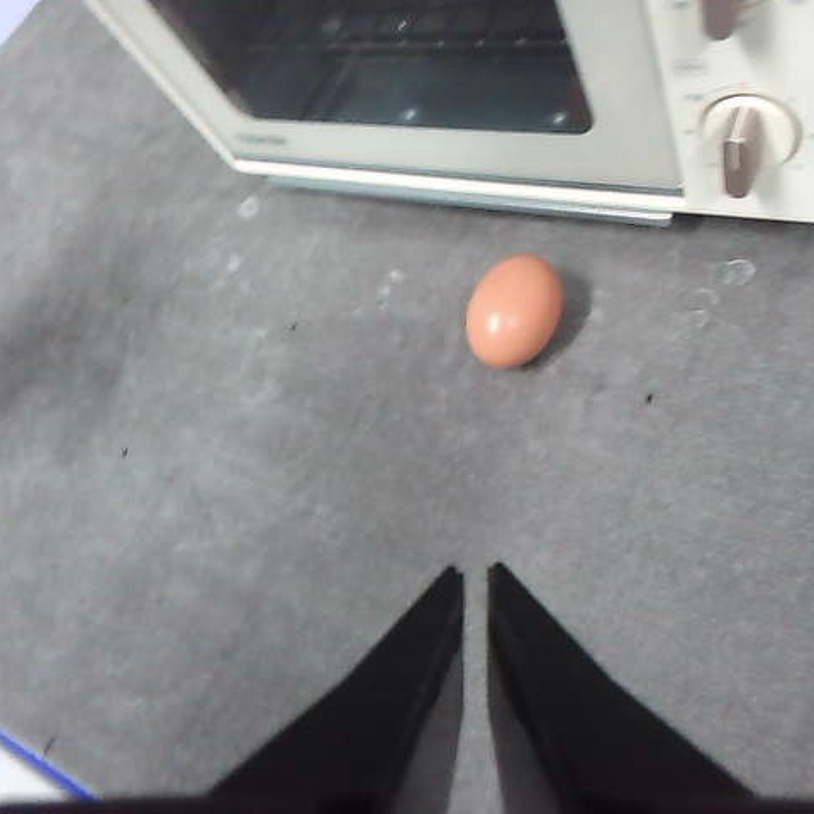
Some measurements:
The egg lies ahead of the gripper tips, along the gripper axis, by 24 centimetres.
The cream toaster oven lies ahead of the gripper tips, along the gripper axis, by 23 centimetres.
To face the cream toaster oven head-on, the hand should translate 7 centimetres to the right and 7 centimetres up.
In this image, the egg sits on the gripper's right.
